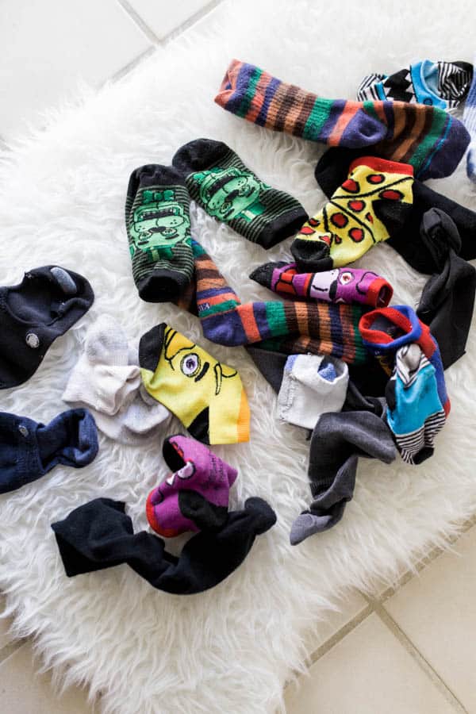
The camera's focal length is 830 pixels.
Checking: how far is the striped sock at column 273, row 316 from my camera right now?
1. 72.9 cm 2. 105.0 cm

2

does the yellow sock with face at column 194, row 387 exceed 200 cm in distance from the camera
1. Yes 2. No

2

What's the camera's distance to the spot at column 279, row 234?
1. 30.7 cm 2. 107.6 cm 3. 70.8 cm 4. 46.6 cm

2

